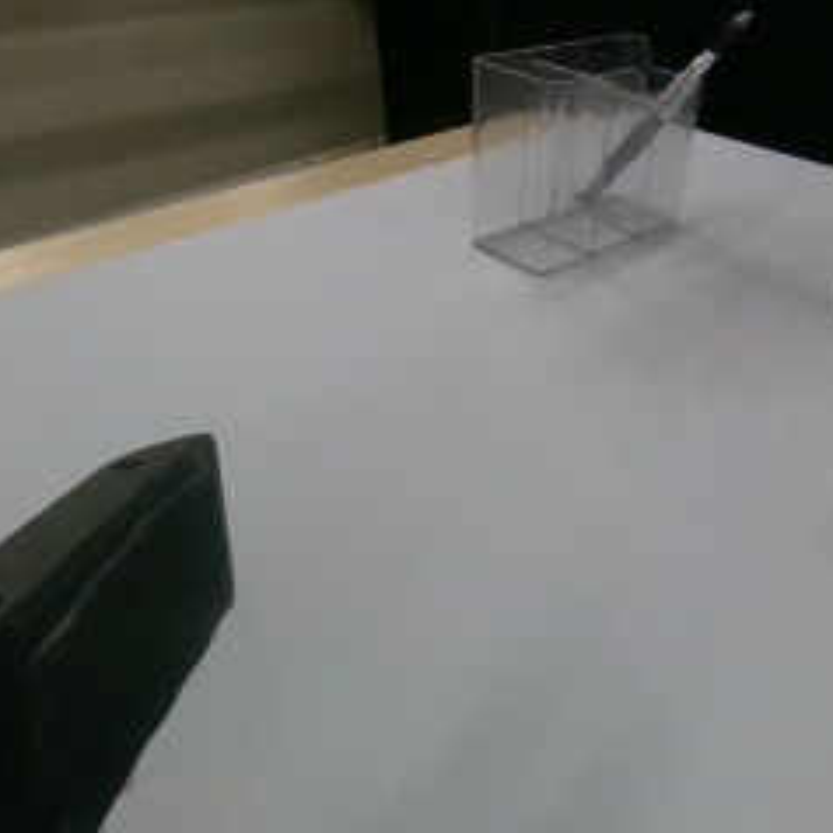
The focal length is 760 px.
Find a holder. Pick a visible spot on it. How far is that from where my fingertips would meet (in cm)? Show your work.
Where the fingertips would meet: at (574, 457), depth ≈ 11.2 cm
Holder: at (586, 159), depth ≈ 38.5 cm
Forward = object depth - fingertip depth = 38.5 - 11.2 = 27.3 cm
Right of the fingertips ≈ 3.2 cm
Down from the fingertips ≈ -13.5 cm
Distance = √(forward² + right² + down²) = √(27.3² + 3.2² + (-13.5)²) = 30.6 cm
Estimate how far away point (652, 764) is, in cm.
19.3
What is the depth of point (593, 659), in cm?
21.8
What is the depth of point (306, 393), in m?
0.31
